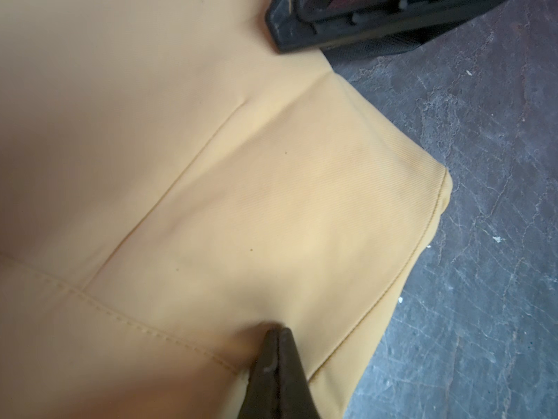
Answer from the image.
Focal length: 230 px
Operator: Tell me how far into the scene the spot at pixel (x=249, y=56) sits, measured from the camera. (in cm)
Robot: 11.0 cm
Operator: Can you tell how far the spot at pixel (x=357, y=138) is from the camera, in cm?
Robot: 11.6 cm
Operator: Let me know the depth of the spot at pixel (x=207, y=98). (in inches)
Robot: 4.0 in
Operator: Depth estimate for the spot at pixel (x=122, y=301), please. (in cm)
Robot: 7.9 cm
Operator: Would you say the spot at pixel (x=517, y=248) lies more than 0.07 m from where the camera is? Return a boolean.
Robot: true
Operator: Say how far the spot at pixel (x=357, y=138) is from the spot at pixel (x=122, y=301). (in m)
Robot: 0.116 m
